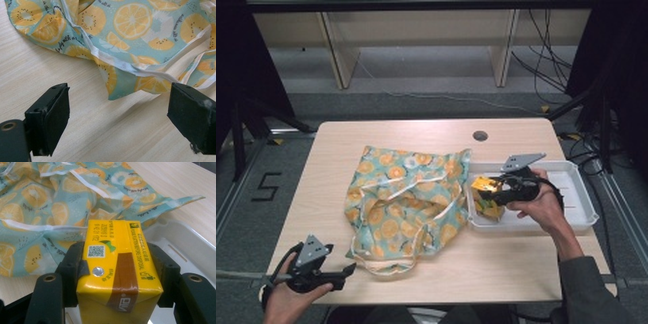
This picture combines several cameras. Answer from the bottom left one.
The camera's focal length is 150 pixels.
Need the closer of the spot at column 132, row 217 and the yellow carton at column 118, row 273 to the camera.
the yellow carton at column 118, row 273
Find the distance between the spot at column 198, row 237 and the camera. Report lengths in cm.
19.5 centimeters
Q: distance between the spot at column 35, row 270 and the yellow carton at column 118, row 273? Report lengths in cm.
11.4 centimeters
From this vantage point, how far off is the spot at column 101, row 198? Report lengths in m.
0.205 meters
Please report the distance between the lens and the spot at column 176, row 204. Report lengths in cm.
18.3 centimeters
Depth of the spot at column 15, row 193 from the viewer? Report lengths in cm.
25.9 centimeters
